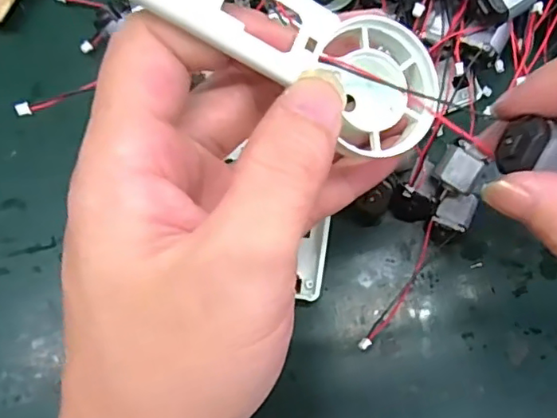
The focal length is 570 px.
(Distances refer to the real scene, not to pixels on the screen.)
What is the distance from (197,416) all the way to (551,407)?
0.18m

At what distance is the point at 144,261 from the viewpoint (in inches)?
5.43

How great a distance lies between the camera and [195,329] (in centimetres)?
13.3

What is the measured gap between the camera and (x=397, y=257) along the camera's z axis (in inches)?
10.44

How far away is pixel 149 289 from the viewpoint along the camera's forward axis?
134 millimetres

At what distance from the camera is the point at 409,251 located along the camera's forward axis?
0.868ft

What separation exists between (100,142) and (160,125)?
0.01 metres

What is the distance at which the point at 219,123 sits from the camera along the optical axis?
175mm

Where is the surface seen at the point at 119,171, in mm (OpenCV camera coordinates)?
(-37, -8, 146)

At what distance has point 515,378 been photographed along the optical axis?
243 mm

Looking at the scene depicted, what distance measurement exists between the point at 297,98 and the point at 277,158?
21 mm

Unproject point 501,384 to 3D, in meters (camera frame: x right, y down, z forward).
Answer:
(0.102, 0.080, 0.243)

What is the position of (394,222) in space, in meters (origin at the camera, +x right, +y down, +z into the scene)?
(0.058, 0.007, 0.273)

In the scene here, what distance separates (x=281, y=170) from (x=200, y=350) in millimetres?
46

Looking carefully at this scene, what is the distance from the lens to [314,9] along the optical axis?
16.2cm

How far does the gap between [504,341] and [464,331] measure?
19 mm

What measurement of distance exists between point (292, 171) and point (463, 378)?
157 mm

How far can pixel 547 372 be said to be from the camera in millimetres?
241
